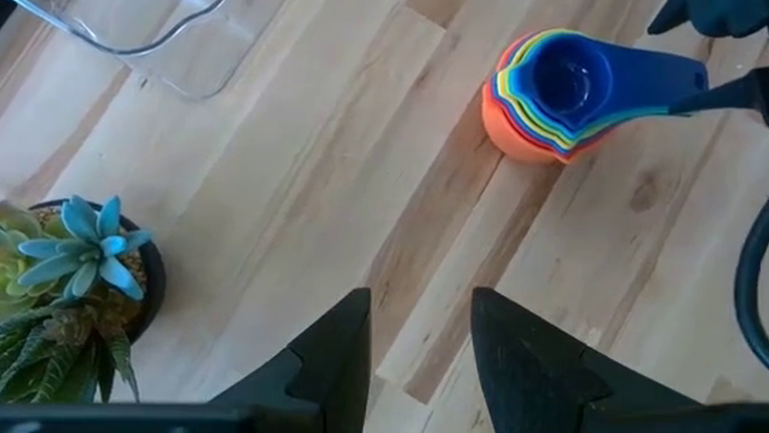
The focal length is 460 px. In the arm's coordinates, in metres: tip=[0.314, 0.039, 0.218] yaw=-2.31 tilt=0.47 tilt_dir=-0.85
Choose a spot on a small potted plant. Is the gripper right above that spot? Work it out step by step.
Small potted plant: at (54, 278)
Where the gripper would land: (382, 294)
Error right in the image ≈ -0.182 m
Error up in the image ≈ 0.011 m
Image right, in the arm's axes = (cos(yaw), sin(yaw)) = (cos(-2.31), sin(-2.31)) = (-0.674, -0.739)
Image up, in the arm's axes = (-sin(yaw), cos(yaw)) = (0.739, -0.674)
Move = error right * image right + error up * image up = -0.182 * (-0.674, -0.739) + 0.011 * (0.739, -0.674) = (0.131, 0.127) m
Goal = tip + move = (0.314, 0.039) + (0.131, 0.127) = (0.445, 0.166) m
Distance to move = sqrt(0.131^2 + 0.127^2) = 0.182 m
Lined up (within 0.02 m)? 0.182 >= 0.02, so no
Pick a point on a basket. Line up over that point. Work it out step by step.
Basket: at (140, 12)
Where the gripper would land: (382, 294)
Error right in the image ≈ -0.181 m
Error up in the image ≈ 0.211 m
Image right, in the arm's axes = (cos(yaw), sin(yaw)) = (cos(-2.31), sin(-2.31)) = (-0.674, -0.739)
Image up, in the arm's axes = (-sin(yaw), cos(yaw)) = (0.739, -0.674)
Move = error right * image right + error up * image up = -0.181 * (-0.674, -0.739) + 0.211 * (0.739, -0.674) = (0.278, -0.008) m
Goal = tip + move = (0.314, 0.039) + (0.278, -0.008) = (0.592, 0.031) m
Distance to move = sqrt(0.278^2 + (-0.008)^2) = 0.278 m
Already lined up (within 0.02 m)? 0.278 >= 0.02, so no
